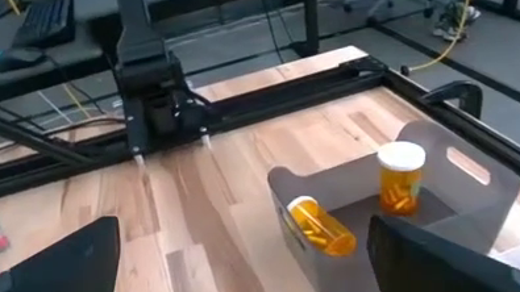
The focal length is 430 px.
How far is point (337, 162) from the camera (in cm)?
56.8
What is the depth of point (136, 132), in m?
0.678
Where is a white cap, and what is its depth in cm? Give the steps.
Pixel: (400, 154)
Endpoints: (378, 156), (424, 156)
Size in pixels = 424 - 378 = 46 px
Actual size ≈ 4.5 cm
Distance = focal length × actual size / size in pixels = 430 × 4.5 / 46 = 42.1 cm
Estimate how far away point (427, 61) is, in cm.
258.0
